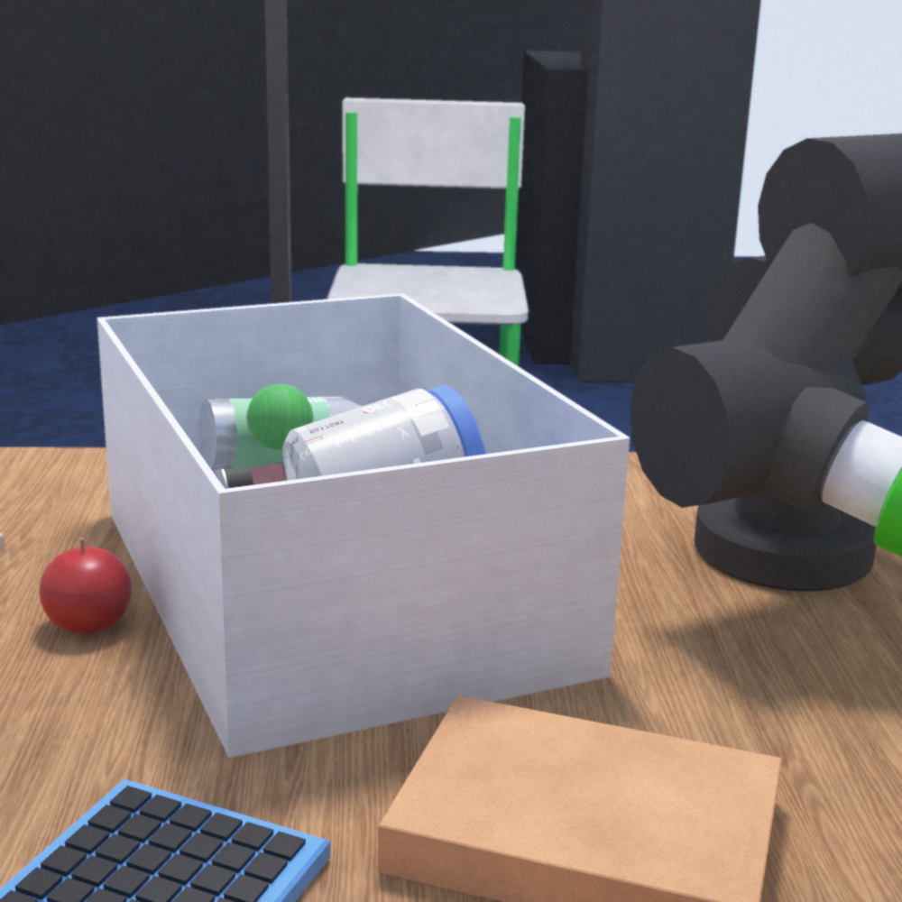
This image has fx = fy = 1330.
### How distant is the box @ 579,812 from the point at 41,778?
It's about 0.309 metres.

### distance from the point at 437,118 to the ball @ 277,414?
Somewhere around 2.302 metres.

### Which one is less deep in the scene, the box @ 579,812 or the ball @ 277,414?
The box is closer.

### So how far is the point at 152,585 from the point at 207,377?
Straight line: 0.211 metres.

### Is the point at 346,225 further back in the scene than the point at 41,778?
Yes

